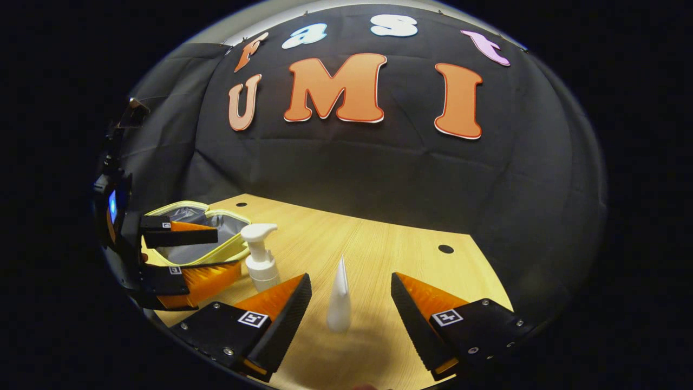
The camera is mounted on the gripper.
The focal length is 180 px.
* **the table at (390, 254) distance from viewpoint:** 43.3 centimeters.
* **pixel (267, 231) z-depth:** 19.5 centimeters.
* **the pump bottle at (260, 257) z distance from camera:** 19.2 centimeters.
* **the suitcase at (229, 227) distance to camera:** 42.3 centimeters.
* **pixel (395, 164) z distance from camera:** 51.1 centimeters.
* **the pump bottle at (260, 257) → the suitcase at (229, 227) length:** 33.1 centimeters.
